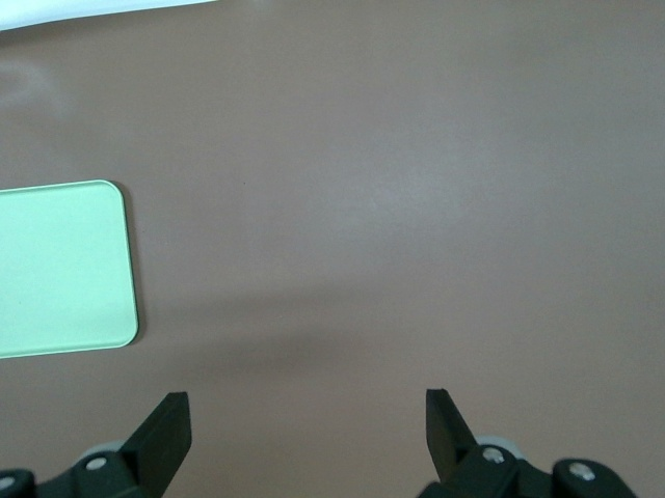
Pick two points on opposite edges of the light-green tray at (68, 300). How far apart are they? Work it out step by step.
Real span ≈ 26.7 cm
Opposite edges: (54, 185), (70, 351)
Span in the image = √((70 − 54)² + (351 − 185)²) = 167 px
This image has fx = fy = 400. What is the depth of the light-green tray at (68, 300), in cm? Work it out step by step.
Distance = focal length × real span ÷ span in the image = 400 × 26.7 ÷ 167 = 64.0 cm
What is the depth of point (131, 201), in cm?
63.3
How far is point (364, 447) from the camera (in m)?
0.637
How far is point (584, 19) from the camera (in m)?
0.605
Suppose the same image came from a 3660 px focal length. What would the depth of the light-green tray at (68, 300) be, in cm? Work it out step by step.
Distance = focal length × real span ÷ span in the image = 3660 × 26.7 ÷ 167 = 585.2 cm
